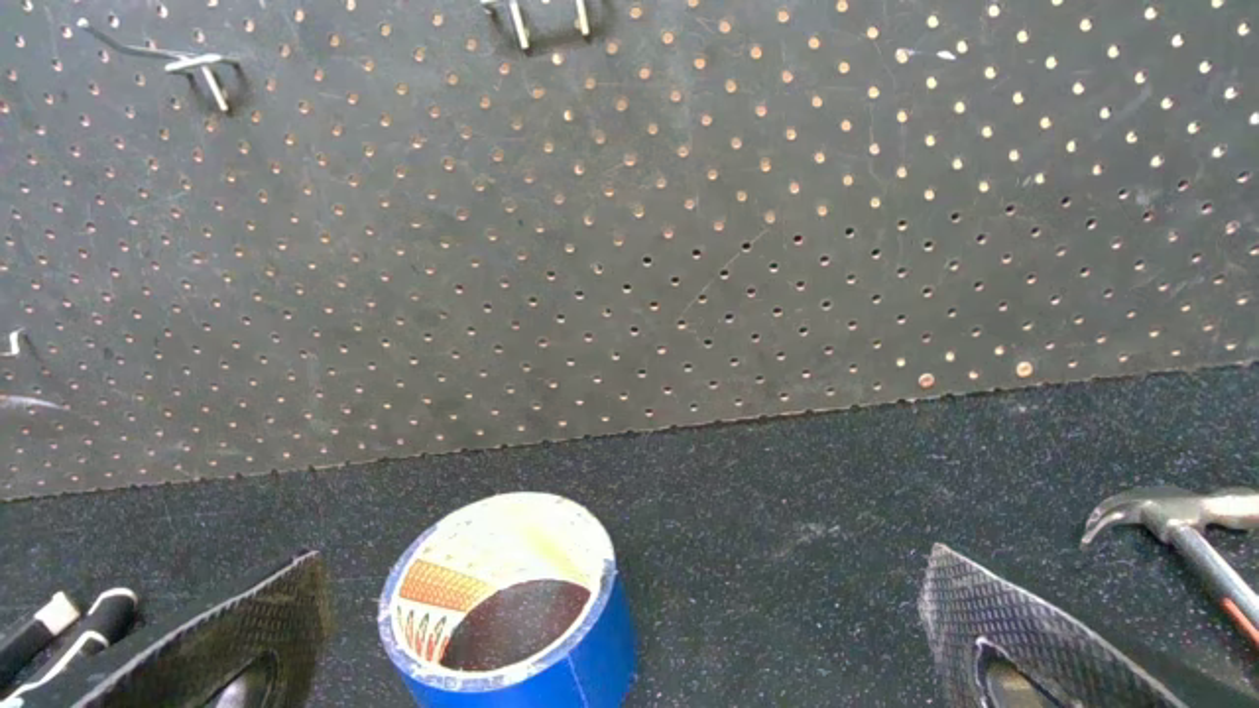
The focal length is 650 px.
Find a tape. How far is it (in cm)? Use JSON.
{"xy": [504, 626], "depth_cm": 27.4}
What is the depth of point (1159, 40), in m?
0.270
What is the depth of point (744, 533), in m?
0.298
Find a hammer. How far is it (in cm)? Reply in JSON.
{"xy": [1177, 512], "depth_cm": 25.5}
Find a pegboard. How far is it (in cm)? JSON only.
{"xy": [744, 209], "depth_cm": 31.5}
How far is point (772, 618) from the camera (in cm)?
25.7
